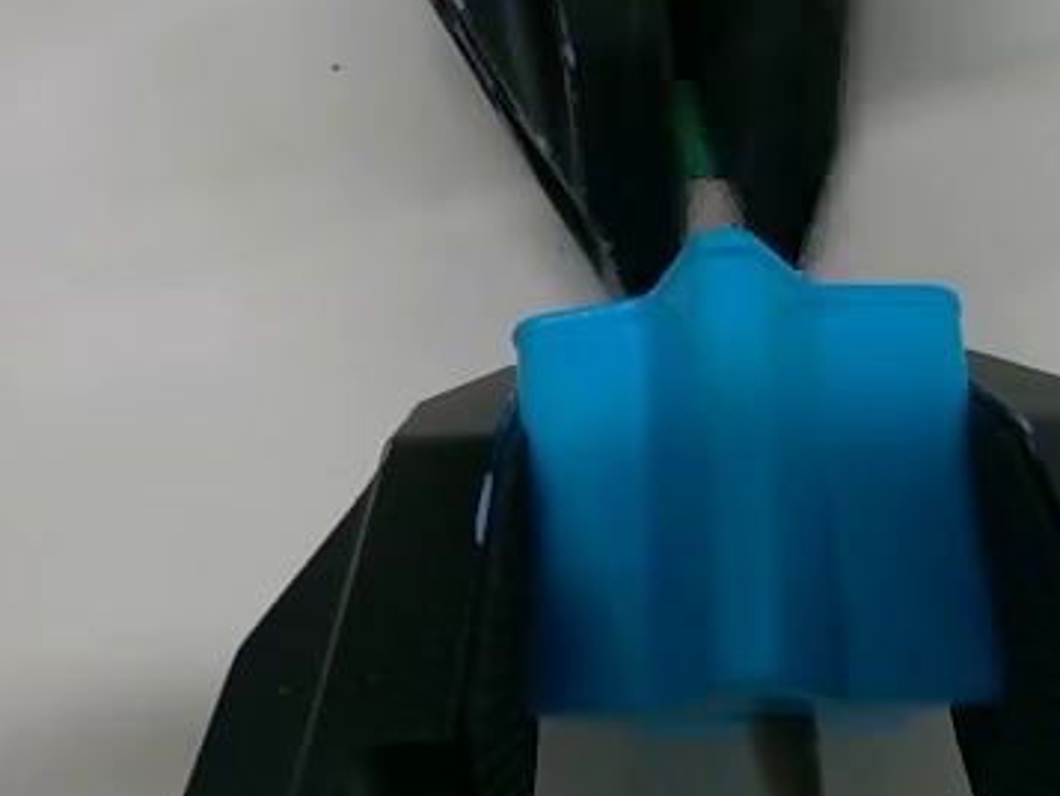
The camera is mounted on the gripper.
I'm about to grab the blue block. How wide is it? Tell me briefly.
=> Width-wise, the blue block comes in at 2.9 centimeters.
Where along the depth axis is the blue block, counting from the camera? Tell me briefly.
=> From the lens, the blue block is about 7.2 centimeters away.
